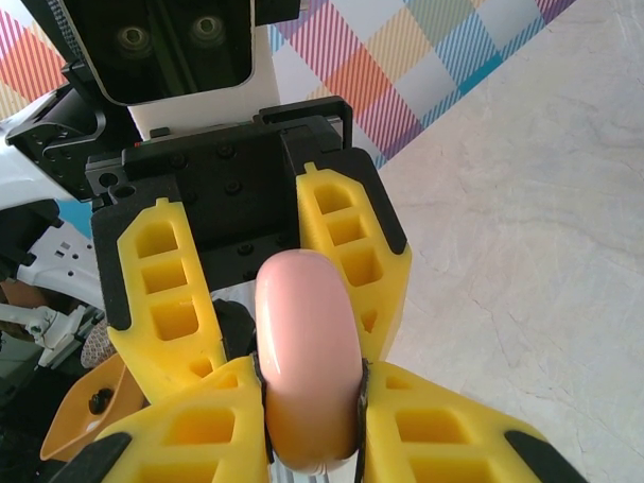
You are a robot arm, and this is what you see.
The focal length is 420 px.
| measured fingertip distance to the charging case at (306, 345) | 2.2 cm |
